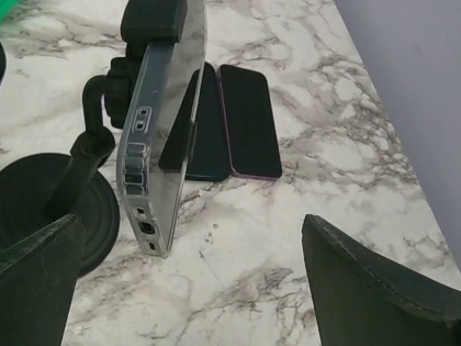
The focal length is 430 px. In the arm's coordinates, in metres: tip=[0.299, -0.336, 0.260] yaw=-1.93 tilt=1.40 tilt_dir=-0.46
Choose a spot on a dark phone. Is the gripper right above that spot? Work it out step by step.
Dark phone: pixel (254, 146)
Going straight down, the gripper lands at: (159, 249)
Offset right in the picture ≈ 0.185 m
Offset up in the picture ≈ 0.209 m
Picture right, in the arm's axes = (cos(yaw), sin(yaw)) = (cos(-1.93), sin(-1.93)) = (-0.352, -0.936)
Picture up, in the arm's axes = (-sin(yaw), cos(yaw)) = (0.936, -0.352)
Move = offset right × picture right + offset up × picture up = 0.185 × (-0.352, -0.936) + 0.209 × (0.936, -0.352) = (0.131, -0.247) m
Target = tip + move = (0.299, -0.336) + (0.131, -0.247) = (0.430, -0.583) m
Distance to move = √(0.131² + (-0.247)²) = 0.280 m
Lined up (within 0.02 m)? 0.280 ≥ 0.02, so no
